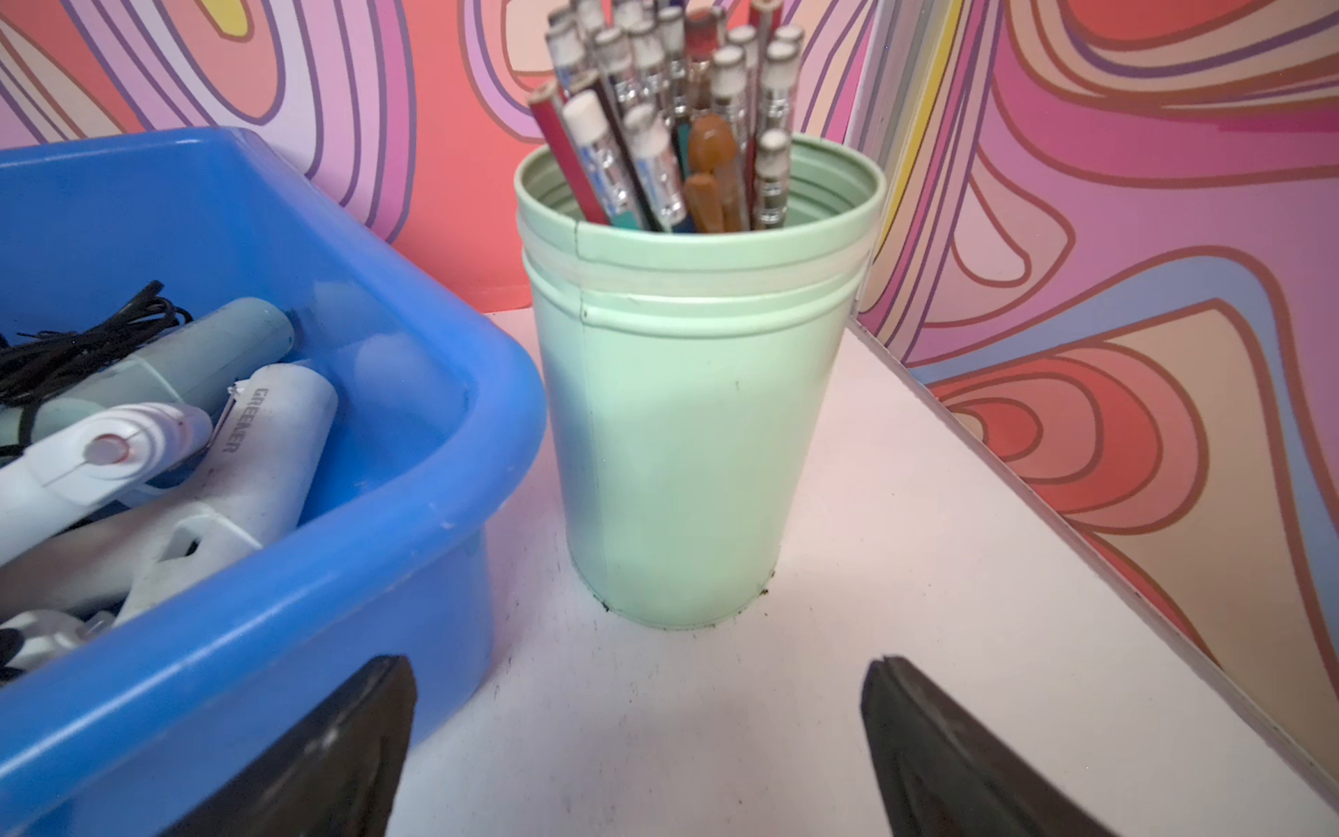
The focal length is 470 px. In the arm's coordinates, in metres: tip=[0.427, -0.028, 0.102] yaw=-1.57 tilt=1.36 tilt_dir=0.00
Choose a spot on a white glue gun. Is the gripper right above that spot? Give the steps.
White glue gun: at (164, 545)
Going straight down, the gripper lands at: (644, 819)
Error right in the picture ≈ -0.184 m
Error up in the picture ≈ 0.066 m
Picture right, in the arm's axes = (cos(yaw), sin(yaw)) = (cos(-1.57), sin(-1.57)) = (0.001, -1.000)
Picture up, in the arm's axes = (-sin(yaw), cos(yaw)) = (1.000, 0.001)
Move = error right × picture right + error up × picture up = -0.184 × (0.001, -1.000) + 0.066 × (1.000, 0.001) = (0.066, 0.184) m
New position = tip + move = (0.427, -0.028) + (0.066, 0.184) = (0.493, 0.156) m
Length of the move = √(0.066² + 0.184²) = 0.195 m
Lined up (within 0.02 m)? 0.195 ≥ 0.02, so no
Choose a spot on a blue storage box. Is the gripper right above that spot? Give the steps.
Blue storage box: at (141, 719)
Going straight down, the gripper lands at: (644, 819)
Error right in the picture ≈ -0.068 m
Error up in the picture ≈ -0.018 m, ignoring height (the point only appears above the landing spot because of the viewpoint)
Picture right, in the arm's axes = (cos(yaw), sin(yaw)) = (cos(-1.57), sin(-1.57)) = (0.001, -1.000)
Picture up, in the arm's axes = (-sin(yaw), cos(yaw)) = (1.000, 0.001)
Move = error right × picture right + error up × picture up = -0.068 × (0.001, -1.000) + (-0.018) × (1.000, 0.001) = (-0.018, 0.068) m
New position = tip + move = (0.427, -0.028) + (-0.018, 0.068) = (0.409, 0.040) m
Length of the move = √((-0.018)² + 0.068²) = 0.070 m
Lined up (within 0.02 m)? 0.070 ≥ 0.02, so no
